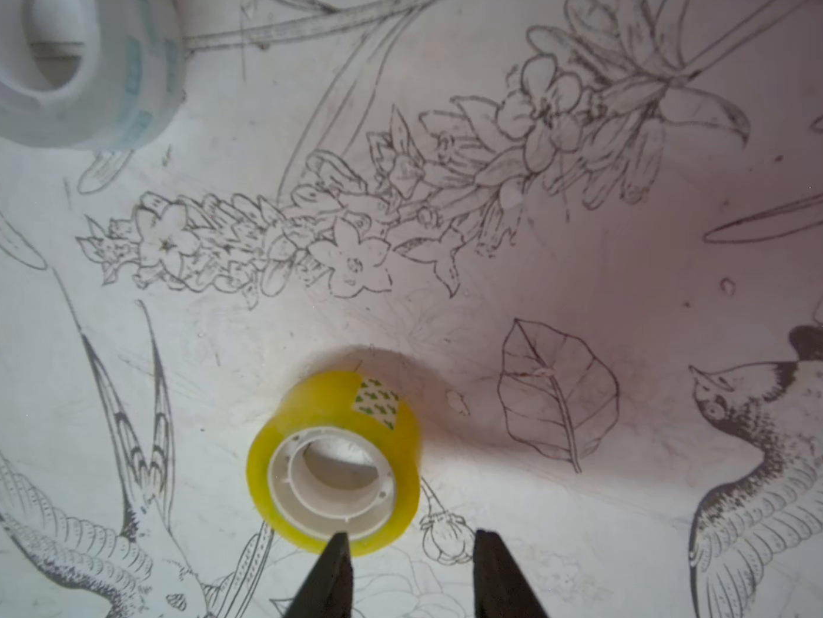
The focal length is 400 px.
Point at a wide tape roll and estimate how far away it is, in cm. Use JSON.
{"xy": [345, 464], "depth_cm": 12.7}
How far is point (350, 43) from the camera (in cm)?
9.1
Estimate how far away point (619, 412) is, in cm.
11.5
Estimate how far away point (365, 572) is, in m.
0.143
